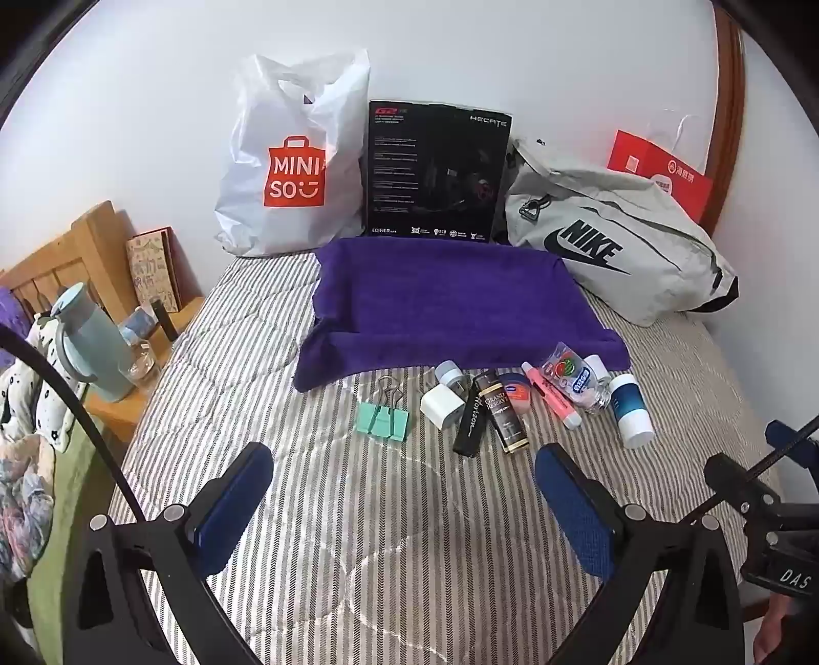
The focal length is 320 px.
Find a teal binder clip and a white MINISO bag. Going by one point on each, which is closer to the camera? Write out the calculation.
Teal binder clip: at (385, 421), depth ≈ 26.1 cm
White MINISO bag: at (291, 183), depth ≈ 35.9 cm
Comparison: 26.1 < 35.9
Answer: teal binder clip
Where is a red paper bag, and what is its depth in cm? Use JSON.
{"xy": [635, 155], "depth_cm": 35.4}
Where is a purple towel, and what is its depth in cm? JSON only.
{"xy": [390, 301], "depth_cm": 38.2}
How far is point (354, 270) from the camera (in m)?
0.411
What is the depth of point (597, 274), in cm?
39.7
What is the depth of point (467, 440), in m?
0.254
